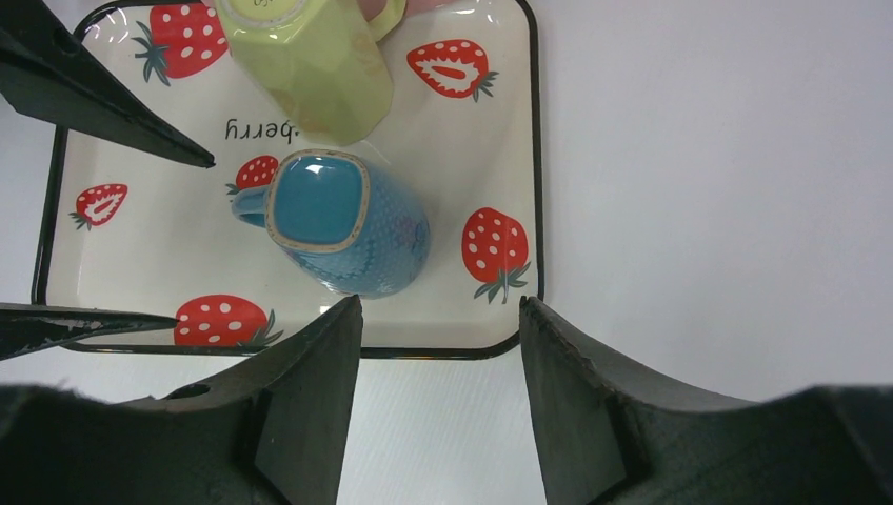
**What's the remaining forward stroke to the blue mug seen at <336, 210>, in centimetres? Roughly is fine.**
Still 7 centimetres.

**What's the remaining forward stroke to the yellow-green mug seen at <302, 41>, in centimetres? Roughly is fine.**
Still 14 centimetres.

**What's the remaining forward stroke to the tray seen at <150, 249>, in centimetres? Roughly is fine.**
Still 13 centimetres.

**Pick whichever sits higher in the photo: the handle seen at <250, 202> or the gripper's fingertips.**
In the photo, the handle seen at <250, 202> appears higher than the gripper's fingertips.

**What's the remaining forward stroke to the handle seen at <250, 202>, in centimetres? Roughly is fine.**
Still 10 centimetres.

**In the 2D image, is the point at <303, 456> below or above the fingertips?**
The point at <303, 456> appears below the fingertips in the 2D image.

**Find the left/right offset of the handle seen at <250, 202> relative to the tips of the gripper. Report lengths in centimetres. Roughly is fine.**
Roughly 11 centimetres left.

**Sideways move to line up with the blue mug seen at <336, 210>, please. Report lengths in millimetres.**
About 48 millimetres left.

